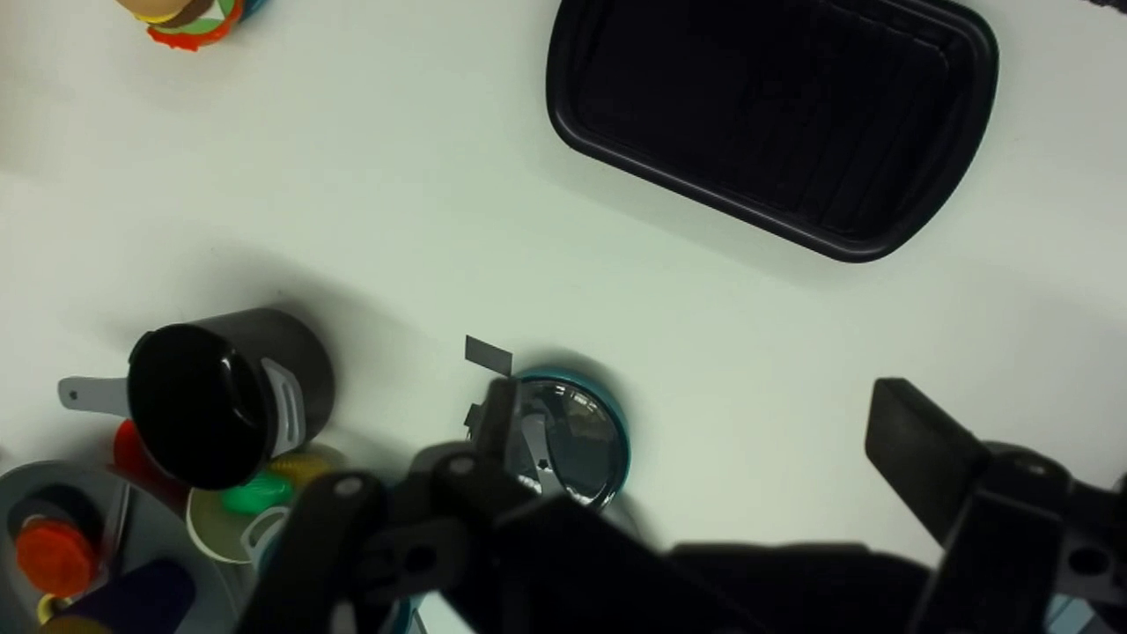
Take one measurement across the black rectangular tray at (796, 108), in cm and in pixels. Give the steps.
Real span ~ 24.9 cm
Edges: (556, 130), (983, 130)
Apparent span = 983 - 556 = 427 px
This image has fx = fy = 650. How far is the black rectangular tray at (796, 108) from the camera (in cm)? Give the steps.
Distance from the camera = focal length * real span / apparent span = 650 * 24.9 / 427 = 37.9 cm
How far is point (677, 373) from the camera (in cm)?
45.3
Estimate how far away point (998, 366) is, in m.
0.421
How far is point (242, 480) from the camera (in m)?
0.419
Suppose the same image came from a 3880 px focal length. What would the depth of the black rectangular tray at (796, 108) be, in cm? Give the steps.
Distance from the camera = focal length * real span / apparent span = 3880 * 24.9 / 427 = 226.3 cm
